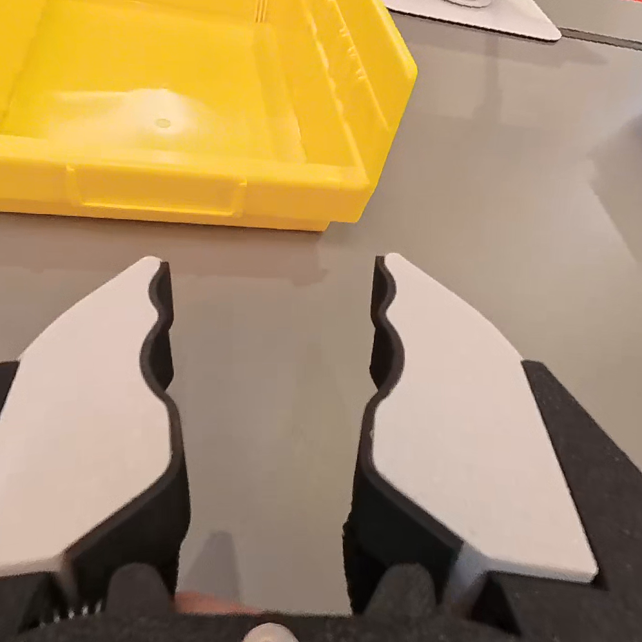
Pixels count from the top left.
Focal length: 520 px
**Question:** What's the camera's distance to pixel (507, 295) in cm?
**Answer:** 30.6 centimetres

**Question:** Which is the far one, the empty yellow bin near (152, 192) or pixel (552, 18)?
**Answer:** pixel (552, 18)

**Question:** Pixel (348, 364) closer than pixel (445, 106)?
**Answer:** yep

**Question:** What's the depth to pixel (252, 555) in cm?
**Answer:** 18.7 centimetres

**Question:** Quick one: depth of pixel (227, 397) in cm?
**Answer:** 22.1 centimetres

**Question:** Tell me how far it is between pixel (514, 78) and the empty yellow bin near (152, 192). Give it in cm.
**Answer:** 40.5 centimetres

